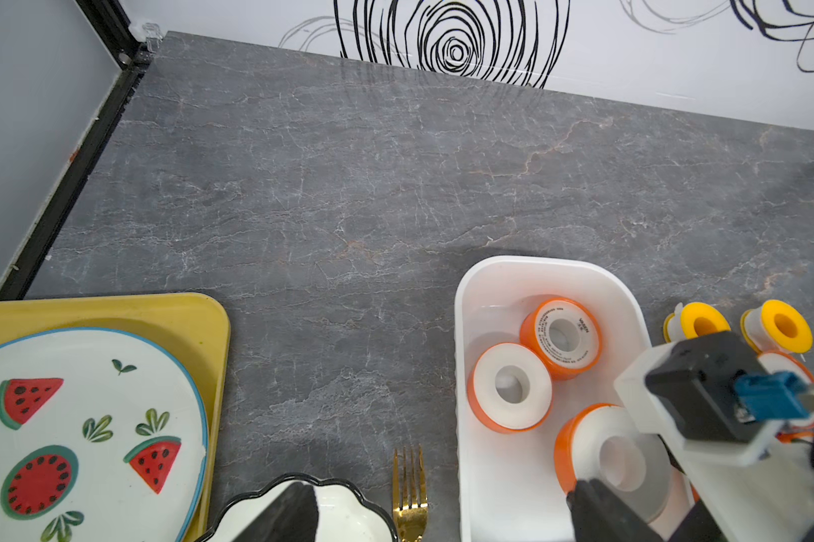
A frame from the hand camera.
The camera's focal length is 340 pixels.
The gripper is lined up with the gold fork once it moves 2.5 centimeters left and 15.6 centimeters down.
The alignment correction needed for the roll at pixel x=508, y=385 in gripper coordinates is 5.8 centimeters right and 10.8 centimeters down.
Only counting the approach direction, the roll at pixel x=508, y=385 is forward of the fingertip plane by 17.5 centimeters.
